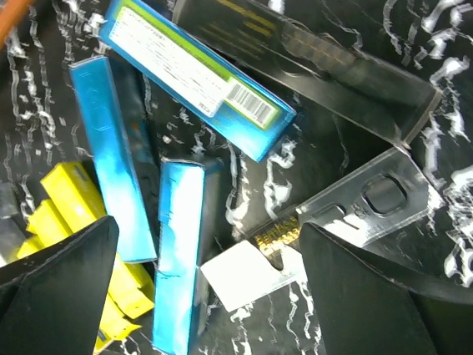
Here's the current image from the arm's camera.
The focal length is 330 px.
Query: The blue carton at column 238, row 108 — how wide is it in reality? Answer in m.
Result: It measures about 0.047 m.
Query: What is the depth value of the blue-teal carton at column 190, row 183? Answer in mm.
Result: Around 269 mm.
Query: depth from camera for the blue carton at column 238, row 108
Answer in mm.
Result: Maybe 252 mm.
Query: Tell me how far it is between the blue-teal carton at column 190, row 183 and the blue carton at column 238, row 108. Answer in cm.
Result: Looks like 7.1 cm.
